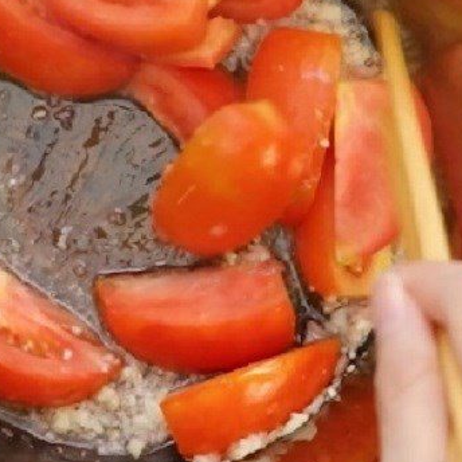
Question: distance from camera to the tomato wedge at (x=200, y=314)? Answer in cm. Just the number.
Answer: 61

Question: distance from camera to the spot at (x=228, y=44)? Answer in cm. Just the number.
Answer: 63

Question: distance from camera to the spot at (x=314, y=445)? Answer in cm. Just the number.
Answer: 60

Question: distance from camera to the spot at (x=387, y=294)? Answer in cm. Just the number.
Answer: 49

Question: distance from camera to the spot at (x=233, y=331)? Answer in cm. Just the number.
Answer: 61

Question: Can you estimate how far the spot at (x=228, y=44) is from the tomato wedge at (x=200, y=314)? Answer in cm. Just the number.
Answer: 9

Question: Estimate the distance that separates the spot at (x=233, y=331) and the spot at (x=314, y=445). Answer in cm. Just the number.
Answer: 5

